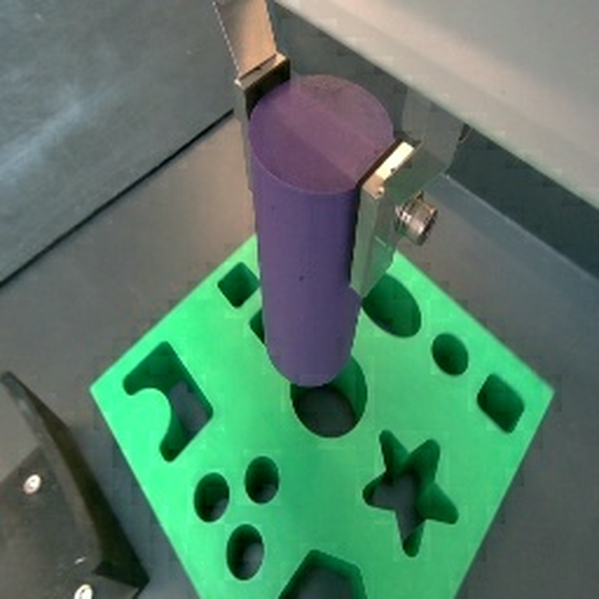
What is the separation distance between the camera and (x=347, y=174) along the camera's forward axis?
4.45 inches

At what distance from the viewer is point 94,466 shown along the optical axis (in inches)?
10.91

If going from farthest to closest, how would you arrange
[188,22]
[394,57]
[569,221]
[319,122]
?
[188,22] > [569,221] > [319,122] > [394,57]

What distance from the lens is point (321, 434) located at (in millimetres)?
281

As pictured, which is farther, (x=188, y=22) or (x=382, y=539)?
(x=188, y=22)

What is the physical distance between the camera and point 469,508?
0.22m

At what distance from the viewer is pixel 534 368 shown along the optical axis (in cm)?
31.1

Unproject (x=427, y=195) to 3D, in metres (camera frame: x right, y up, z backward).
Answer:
(0.150, 0.087, -0.406)

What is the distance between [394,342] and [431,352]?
1.34 inches

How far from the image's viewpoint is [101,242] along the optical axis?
1.241 ft

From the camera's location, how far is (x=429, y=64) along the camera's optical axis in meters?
0.08

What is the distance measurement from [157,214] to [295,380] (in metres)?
0.28

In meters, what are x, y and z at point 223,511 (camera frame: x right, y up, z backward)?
(-0.048, -0.111, -0.253)

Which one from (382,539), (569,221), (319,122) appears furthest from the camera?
(569,221)

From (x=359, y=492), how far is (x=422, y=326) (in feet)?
0.35

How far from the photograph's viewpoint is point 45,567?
24.3 centimetres

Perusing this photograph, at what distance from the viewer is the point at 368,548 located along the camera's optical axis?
207 mm

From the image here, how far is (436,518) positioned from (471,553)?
0.04 meters

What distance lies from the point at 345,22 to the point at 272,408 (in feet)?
0.63

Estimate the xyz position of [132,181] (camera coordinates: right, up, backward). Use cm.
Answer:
(-18.1, 10.0, -41.0)

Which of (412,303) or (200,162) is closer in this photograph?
(412,303)

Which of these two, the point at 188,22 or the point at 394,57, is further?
the point at 188,22

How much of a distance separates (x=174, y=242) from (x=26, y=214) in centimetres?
14.5
